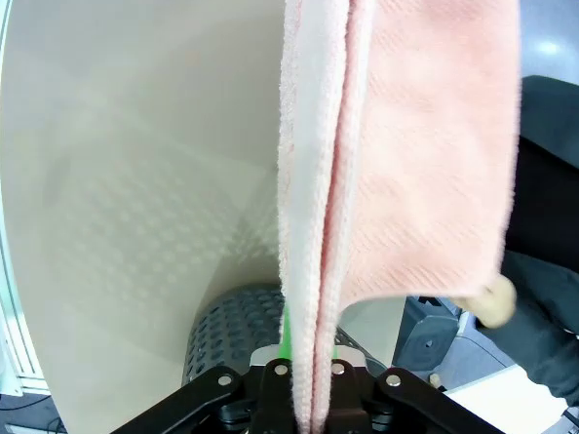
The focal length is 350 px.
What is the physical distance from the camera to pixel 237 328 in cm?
34.3

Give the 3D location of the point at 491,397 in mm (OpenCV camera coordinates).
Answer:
(559, 495, 774)

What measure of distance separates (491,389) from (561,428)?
362.7cm

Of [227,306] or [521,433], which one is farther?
[521,433]

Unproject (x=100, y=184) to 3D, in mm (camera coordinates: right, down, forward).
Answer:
(-228, -40, 385)

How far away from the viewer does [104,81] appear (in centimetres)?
35.5

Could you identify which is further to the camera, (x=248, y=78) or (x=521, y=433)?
(x=521, y=433)

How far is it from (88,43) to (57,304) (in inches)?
13.40

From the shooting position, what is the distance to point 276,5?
385 millimetres

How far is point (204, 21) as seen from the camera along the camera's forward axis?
36.9 centimetres

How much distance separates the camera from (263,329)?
1.079ft

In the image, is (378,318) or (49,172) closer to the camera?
(49,172)

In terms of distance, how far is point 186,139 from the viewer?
0.401 meters

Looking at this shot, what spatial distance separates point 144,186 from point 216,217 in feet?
0.320

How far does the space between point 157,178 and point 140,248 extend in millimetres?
90

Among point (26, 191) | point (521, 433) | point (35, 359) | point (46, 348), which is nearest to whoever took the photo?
point (26, 191)

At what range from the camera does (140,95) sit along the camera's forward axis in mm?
372

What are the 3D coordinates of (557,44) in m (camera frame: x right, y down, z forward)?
(1.693, -1.121, 1.591)

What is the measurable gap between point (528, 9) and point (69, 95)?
7.499 feet

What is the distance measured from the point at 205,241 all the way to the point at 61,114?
24.3 centimetres

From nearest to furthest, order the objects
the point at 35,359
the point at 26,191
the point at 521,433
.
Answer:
1. the point at 26,191
2. the point at 35,359
3. the point at 521,433

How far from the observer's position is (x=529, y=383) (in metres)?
0.830

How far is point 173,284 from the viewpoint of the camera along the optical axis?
0.441m
